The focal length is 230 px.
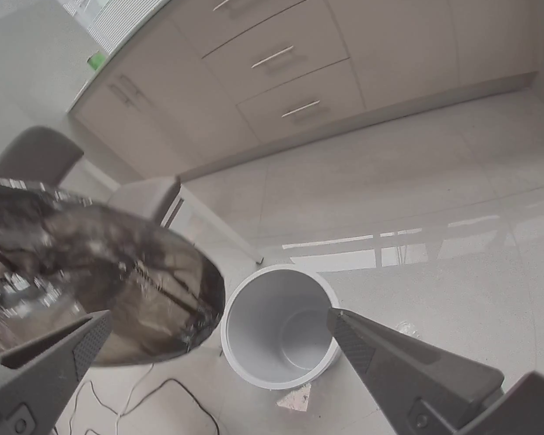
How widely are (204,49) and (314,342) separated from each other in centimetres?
96.6

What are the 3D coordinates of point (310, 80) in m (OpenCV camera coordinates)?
(0.153, -0.471, 0.724)

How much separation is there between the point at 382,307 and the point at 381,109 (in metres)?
0.72

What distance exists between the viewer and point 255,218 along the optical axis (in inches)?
36.34

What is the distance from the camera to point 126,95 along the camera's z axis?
76.3cm

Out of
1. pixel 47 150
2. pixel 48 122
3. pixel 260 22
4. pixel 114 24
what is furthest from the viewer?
pixel 114 24

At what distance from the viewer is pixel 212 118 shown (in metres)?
0.88

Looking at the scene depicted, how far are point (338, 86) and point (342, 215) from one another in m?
0.45

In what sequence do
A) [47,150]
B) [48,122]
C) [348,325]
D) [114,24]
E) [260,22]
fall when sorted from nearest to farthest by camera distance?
[348,325] < [47,150] < [260,22] < [48,122] < [114,24]

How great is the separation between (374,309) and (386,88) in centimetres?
71.1

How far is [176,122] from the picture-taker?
0.90 metres

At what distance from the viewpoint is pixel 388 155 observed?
804mm

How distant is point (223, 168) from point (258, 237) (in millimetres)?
546

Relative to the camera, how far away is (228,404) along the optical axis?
0.55 m

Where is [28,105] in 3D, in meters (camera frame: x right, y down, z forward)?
(-1.127, -0.533, 0.585)

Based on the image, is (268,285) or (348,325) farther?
(268,285)

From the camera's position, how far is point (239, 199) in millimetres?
1032

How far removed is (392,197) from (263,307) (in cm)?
52.2

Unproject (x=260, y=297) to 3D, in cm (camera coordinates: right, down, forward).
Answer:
(-2.3, 19.0, 53.0)

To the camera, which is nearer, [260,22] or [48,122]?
[260,22]

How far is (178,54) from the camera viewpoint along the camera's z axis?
633mm

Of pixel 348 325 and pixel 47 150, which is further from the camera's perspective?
pixel 47 150

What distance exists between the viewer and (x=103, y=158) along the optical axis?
3.259ft
